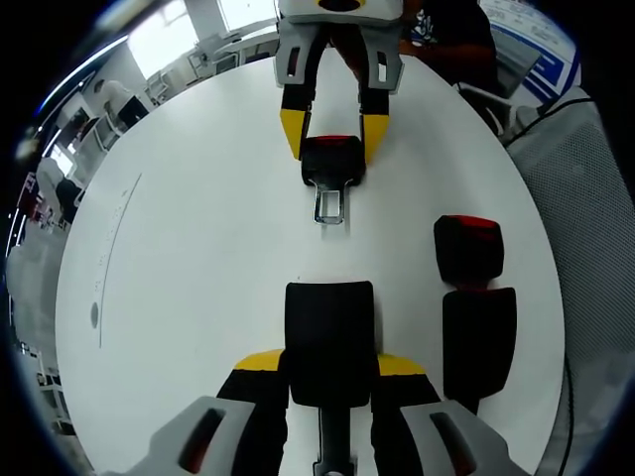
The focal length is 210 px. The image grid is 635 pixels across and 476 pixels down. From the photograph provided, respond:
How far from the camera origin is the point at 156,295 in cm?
15.7

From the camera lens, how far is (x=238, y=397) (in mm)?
58

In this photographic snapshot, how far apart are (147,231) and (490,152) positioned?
43.4 centimetres

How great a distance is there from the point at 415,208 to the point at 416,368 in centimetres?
12.6

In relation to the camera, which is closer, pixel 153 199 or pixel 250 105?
pixel 153 199

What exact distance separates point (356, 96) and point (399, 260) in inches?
9.21

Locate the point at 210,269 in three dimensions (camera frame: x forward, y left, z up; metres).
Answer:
(0.160, 0.098, -0.015)

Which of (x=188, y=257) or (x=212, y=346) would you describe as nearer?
(x=212, y=346)

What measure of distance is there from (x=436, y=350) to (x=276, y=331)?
0.376 feet

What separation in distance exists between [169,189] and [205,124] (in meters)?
0.132

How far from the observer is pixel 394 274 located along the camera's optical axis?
0.476 ft

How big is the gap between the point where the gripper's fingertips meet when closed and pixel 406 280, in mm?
71

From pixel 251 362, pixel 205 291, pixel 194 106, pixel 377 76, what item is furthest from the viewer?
pixel 194 106

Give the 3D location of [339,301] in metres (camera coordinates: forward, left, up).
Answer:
(0.108, -0.007, -0.027)

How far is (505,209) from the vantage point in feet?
0.503

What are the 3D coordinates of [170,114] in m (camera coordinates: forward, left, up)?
(0.318, 0.374, 0.328)

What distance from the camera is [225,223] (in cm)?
17.4

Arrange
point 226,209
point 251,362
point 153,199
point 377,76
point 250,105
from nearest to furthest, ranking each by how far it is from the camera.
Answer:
point 251,362, point 377,76, point 226,209, point 153,199, point 250,105

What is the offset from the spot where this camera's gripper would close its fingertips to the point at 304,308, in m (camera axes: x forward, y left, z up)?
(-0.007, 0.015, 0.028)

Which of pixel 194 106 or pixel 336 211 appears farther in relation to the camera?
pixel 194 106

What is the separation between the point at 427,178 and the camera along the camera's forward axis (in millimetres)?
171

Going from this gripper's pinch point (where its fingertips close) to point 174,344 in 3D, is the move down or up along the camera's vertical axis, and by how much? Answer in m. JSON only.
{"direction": "down", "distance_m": 0.025}

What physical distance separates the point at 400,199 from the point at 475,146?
0.148 m

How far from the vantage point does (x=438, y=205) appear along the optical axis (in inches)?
6.33

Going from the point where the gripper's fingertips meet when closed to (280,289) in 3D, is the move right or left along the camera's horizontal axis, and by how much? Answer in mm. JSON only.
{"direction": "left", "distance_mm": 37}

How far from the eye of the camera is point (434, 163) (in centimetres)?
17.8

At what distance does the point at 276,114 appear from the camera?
0.751 feet
